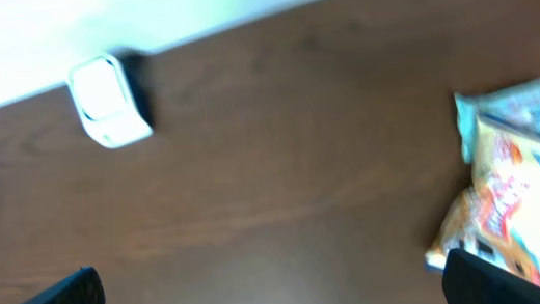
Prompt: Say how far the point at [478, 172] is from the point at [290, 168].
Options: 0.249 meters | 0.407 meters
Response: 0.249 meters

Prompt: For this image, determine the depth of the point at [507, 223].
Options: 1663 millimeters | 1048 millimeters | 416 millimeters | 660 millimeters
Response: 416 millimeters

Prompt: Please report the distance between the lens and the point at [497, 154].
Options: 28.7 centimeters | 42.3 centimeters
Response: 42.3 centimeters

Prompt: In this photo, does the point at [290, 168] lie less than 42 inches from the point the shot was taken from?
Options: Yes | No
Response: Yes

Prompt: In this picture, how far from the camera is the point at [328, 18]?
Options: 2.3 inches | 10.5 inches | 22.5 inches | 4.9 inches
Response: 22.5 inches

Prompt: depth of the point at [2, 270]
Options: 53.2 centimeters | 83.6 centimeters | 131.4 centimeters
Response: 53.2 centimeters

